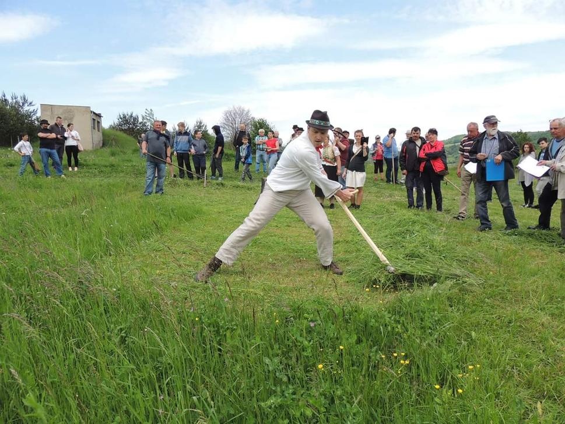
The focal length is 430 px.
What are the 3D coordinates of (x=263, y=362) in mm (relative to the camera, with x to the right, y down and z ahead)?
(-118, 949, 2684)

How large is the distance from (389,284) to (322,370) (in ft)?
6.45

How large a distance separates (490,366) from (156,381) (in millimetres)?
2125

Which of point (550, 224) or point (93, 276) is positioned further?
point (550, 224)

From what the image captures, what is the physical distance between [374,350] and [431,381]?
398mm

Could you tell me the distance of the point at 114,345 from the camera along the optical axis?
9.19 feet

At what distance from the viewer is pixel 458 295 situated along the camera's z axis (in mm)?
3934

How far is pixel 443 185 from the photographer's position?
1716 cm

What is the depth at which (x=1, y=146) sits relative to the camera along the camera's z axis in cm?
2912

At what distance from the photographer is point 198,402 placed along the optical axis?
2.47 m

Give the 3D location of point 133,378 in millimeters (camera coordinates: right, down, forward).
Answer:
(-898, 1004, 2568)

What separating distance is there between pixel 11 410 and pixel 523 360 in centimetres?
317

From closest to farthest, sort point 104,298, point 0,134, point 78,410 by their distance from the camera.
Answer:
1. point 78,410
2. point 104,298
3. point 0,134

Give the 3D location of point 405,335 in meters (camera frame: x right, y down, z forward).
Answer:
(0.85, 0.85, 2.94)

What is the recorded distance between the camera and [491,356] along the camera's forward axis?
9.44 feet

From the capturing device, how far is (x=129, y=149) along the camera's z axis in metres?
28.6

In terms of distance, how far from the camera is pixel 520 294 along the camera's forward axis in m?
4.07

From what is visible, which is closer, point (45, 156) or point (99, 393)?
point (99, 393)

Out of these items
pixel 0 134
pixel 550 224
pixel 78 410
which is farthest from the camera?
pixel 0 134

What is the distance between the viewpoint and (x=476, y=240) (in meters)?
6.45

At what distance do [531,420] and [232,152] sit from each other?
24262 mm

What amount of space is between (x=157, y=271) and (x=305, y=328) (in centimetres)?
229

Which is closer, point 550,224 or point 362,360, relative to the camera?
point 362,360
